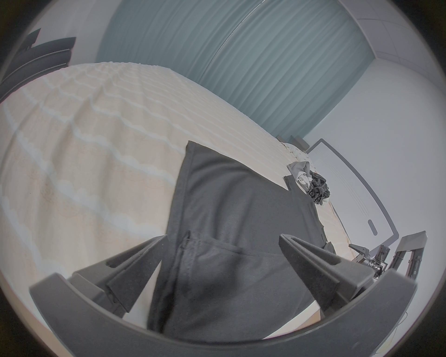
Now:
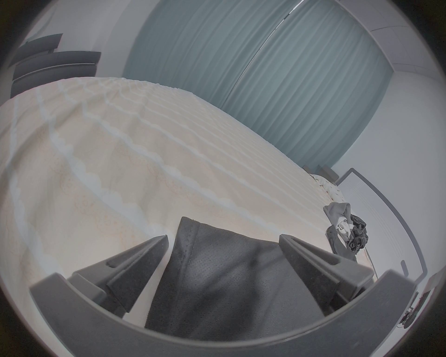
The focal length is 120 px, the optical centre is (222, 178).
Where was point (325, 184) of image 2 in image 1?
[294, 151]
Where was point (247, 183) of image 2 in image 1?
[219, 136]
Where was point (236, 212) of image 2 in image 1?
[213, 146]
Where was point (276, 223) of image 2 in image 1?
[238, 157]
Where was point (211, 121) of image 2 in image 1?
[192, 96]
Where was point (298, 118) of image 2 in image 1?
[272, 92]
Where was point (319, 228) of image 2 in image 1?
[278, 172]
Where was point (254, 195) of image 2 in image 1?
[224, 142]
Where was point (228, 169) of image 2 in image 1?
[207, 127]
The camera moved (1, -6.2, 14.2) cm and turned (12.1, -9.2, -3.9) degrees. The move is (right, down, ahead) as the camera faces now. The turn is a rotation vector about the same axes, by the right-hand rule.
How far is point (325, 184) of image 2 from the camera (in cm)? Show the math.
In image 1: (294, 151)
Lens distortion: too large to triangulate
Estimated depth ≈ 97.1 cm
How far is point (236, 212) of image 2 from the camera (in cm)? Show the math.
In image 1: (213, 146)
Lens distortion: small
With the camera's turn undone = (213, 146) rotated by (-12.1, 9.2, 3.9) degrees = (234, 172)
Parallax in y = 172 − 212 = -40 px
Pixels from centre = 172 − 178 = -6 px
Depth = (focal length × move down − pixels from centre × move ahead) / parallax = (120 × (-6.2) − (-6) × 14.2) / (-40) = (-744 − (-85.2)) / (-40) = -658.8 / (-40) = 16.5 cm
